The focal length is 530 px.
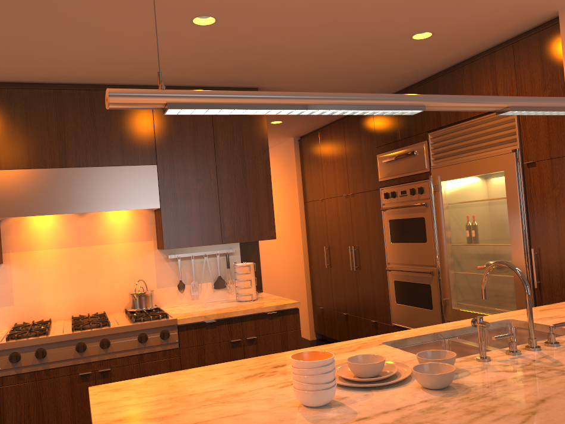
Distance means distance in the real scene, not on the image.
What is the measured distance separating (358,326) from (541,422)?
14.2ft

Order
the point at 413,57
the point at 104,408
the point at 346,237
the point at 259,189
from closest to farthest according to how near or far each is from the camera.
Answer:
the point at 104,408
the point at 413,57
the point at 259,189
the point at 346,237

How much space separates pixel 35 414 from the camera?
3.16m

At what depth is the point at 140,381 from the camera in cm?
204

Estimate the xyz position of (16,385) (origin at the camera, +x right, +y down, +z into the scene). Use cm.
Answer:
(-159, 104, 313)

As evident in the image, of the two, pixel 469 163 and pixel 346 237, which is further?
pixel 346 237

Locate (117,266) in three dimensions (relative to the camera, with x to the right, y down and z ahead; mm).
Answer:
(-1255, 414, 4002)

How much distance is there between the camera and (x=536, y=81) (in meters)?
3.31

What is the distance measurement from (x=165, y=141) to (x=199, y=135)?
0.26 meters

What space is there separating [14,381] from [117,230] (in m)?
1.29

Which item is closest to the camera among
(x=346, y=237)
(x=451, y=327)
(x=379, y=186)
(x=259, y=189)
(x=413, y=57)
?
(x=451, y=327)

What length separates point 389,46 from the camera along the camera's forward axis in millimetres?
3479

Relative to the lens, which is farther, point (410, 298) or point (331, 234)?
point (331, 234)

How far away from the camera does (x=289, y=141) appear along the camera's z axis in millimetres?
6856

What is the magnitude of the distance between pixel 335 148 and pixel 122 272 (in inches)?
111

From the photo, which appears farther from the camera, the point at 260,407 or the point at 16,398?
the point at 16,398

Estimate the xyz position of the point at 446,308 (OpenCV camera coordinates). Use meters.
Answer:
(1.32, 0.77, 4.22)

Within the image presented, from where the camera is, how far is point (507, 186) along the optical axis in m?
3.56

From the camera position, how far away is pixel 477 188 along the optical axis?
12.6 ft

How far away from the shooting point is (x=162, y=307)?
409 cm

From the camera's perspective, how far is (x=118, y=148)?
3.76m

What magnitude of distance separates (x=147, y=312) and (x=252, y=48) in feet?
6.64

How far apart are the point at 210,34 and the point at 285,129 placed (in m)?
3.19
